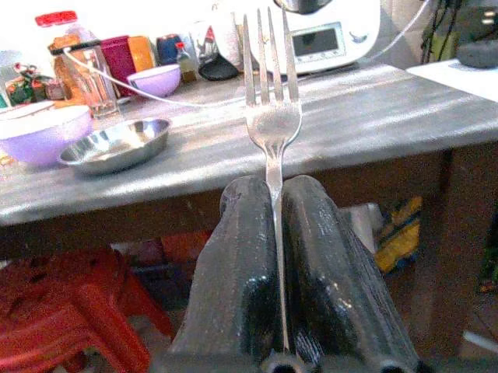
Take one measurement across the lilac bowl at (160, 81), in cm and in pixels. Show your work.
Physical span ≈ 10.9 cm
Endpoints: (137, 87), (180, 77)
Span in the image = √((180 - 137)² + (87 - 77)²) = 44 px
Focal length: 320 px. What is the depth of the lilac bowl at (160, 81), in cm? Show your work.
Distance = focal length × physical span / span in the image = 320 × 10.9 / 44 = 79.3 cm
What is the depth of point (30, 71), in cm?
84.3
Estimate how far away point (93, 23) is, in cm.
89.9
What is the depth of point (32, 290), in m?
0.64
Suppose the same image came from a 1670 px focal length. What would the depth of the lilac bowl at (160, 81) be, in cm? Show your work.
Distance = focal length × physical span / span in the image = 1670 × 10.9 / 44 = 413.7 cm
